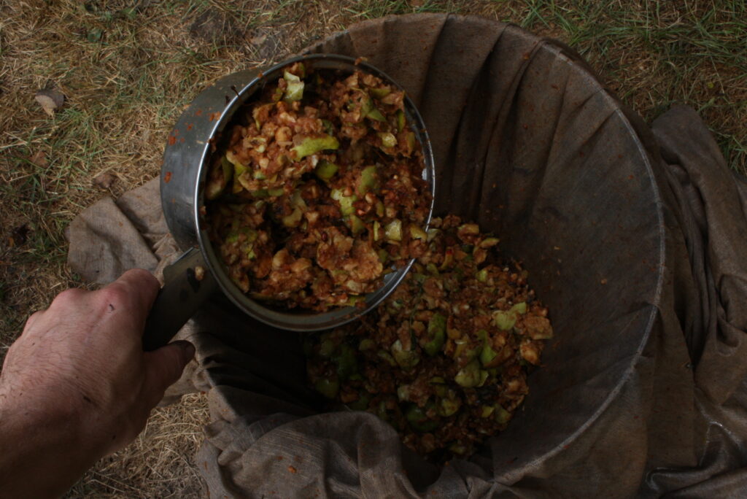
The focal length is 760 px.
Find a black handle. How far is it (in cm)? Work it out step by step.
Pixel: (178, 299)
Edge pixels: (146, 351), (201, 253)
Size in pixels = √((201 − 146)² + (351 − 253)²) = 112 px
Actual size ≈ 7.6 cm
Depth = focal length × actual size ÷ size in pixels = 760 × 7.6 ÷ 112 = 51.6 cm
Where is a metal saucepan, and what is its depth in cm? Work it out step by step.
Pixel: (190, 204)
Edge pixels: (156, 347), (302, 56)
Size in pixels = √((302 − 156)² + (347 − 56)²) = 326 px
Actual size ≈ 21.9 cm
Depth = focal length × actual size ÷ size in pixels = 760 × 21.9 ÷ 326 = 51.1 cm
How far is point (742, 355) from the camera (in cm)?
63.0
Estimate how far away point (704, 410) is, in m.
0.668
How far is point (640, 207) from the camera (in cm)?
61.6
